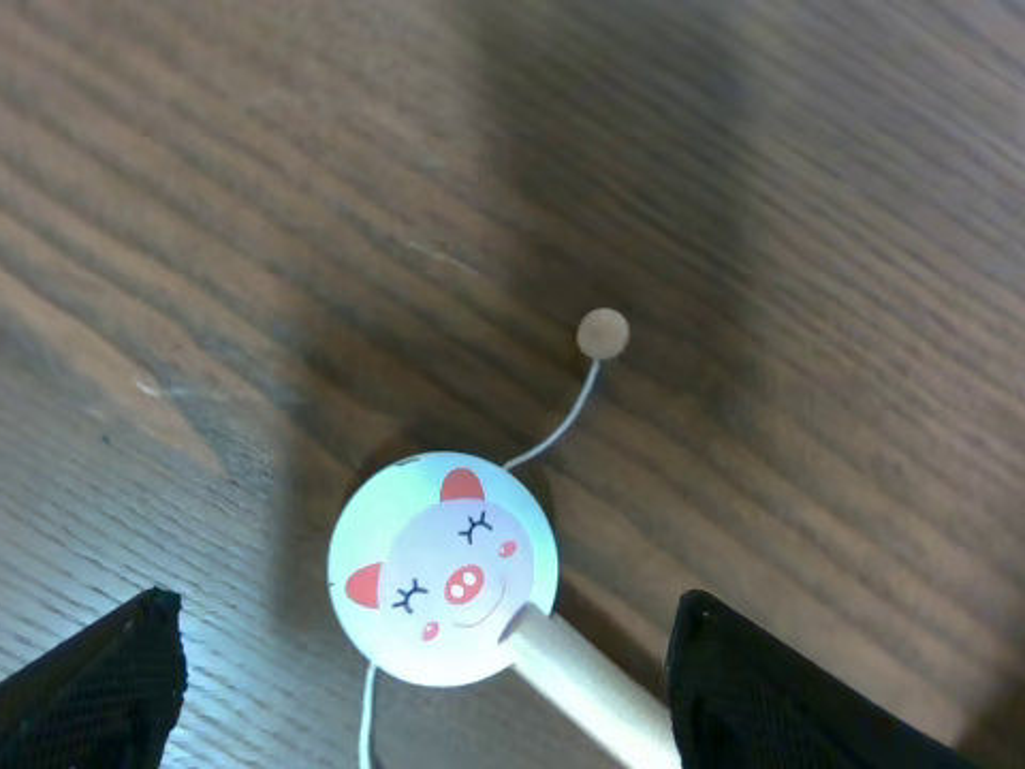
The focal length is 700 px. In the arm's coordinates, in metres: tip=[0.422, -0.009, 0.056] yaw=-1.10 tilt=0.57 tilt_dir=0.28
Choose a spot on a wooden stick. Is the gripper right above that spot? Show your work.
Wooden stick: pixel (594, 688)
Where the gripper would land: (381, 568)
Error right in the image ≈ 0.048 m
Error up in the image ≈ -0.027 m
Image right, in the arm's axes = (cos(yaw), sin(yaw)) = (cos(-1.10), sin(-1.10)) = (0.454, -0.891)
Image up, in the arm's axes = (-sin(yaw), cos(yaw)) = (0.891, 0.454)
Move = error right × image right + error up × image up = 0.048 × (0.454, -0.891) + (-0.027) × (0.891, 0.454) = (-0.002, -0.055) m
Goal = tip + move = (0.422, -0.009) + (-0.002, -0.055) = (0.420, -0.064) m
Distance to move = √((-0.002)² + (-0.055)²) = 0.055 m
Lined up (within 0.02 m)? 0.055 ≥ 0.02, so no
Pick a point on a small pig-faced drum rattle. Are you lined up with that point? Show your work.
Small pig-faced drum rattle: pixel (443, 567)
Where the gripper would land: (381, 568)
Error right in the image ≈ 0.013 m
Error up in the image ≈ 0.000 m
Image right, in the arm's axes = (cos(yaw), sin(yaw)) = (cos(-1.10), sin(-1.10)) = (0.454, -0.891)
Image up, in the arm's axes = (-sin(yaw), cos(yaw)) = (0.891, 0.454)
Move = error right × image right + error up × image up = 0.013 × (0.454, -0.891) + 0.000 × (0.891, 0.454) = (0.006, -0.012) m
Goal = tip + move = (0.422, -0.009) + (0.006, -0.012) = (0.428, -0.021) m
Distance to move = √(0.006² + (-0.012)²) = 0.013 m
Lined up (within 0.02 m)? 0.013 < 0.02, so yes
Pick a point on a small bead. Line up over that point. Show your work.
Small bead: pixel (603, 332)
Where the gripper would land: (381, 568)
Error right in the image ≈ 0.053 m
Error up in the image ≈ 0.054 m
Image right, in the arm's axes = (cos(yaw), sin(yaw)) = (cos(-1.10), sin(-1.10)) = (0.454, -0.891)
Image up, in the arm's axes = (-sin(yaw), cos(yaw)) = (0.891, 0.454)
Move = error right × image right + error up × image up = 0.053 × (0.454, -0.891) + 0.054 × (0.891, 0.454) = (0.072, -0.023) m
Goal = tip + move = (0.422, -0.009) + (0.072, -0.023) = (0.494, -0.032) m
Distance to move = √(0.072² + (-0.023)²) = 0.076 m
Lined up before the move (within 0.02 m)? 0.076 ≥ 0.02, so no
